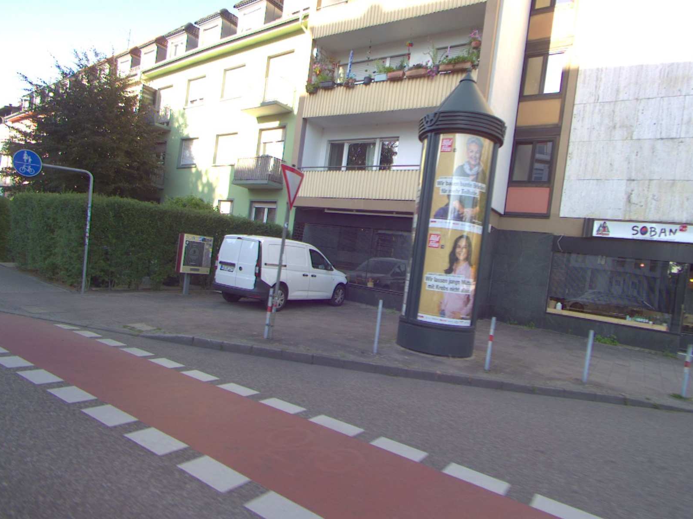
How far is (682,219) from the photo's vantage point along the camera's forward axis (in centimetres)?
1161

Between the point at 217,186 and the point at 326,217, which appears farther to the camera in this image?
the point at 217,186

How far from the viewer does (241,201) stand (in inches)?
743

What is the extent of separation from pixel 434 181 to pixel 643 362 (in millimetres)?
7267

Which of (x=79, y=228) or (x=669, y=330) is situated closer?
(x=79, y=228)

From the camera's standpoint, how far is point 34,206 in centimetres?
1265

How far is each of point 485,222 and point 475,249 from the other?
55cm

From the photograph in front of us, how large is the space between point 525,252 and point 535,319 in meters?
2.12

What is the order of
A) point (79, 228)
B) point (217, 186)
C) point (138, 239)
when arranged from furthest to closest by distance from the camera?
point (217, 186) > point (138, 239) > point (79, 228)

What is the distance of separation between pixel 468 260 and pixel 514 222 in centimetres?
728

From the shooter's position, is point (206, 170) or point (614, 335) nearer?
point (614, 335)

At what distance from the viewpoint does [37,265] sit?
42.9ft

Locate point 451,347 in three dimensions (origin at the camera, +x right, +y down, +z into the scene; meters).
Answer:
(1.95, 1.57, 7.78)

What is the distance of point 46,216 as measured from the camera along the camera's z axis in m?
12.3

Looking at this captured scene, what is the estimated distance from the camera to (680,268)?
38.2 feet

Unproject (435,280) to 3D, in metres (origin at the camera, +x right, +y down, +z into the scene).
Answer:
(1.67, 0.37, 7.91)

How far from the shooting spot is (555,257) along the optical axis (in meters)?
13.4

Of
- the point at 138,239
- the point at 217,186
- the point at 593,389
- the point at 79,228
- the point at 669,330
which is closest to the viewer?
the point at 593,389

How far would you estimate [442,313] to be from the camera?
25.8ft

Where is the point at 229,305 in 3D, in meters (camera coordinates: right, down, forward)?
(-3.06, 1.16, 11.29)

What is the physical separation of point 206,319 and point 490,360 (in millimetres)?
5827

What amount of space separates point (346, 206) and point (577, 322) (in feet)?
26.5

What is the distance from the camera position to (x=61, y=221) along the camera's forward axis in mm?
11527
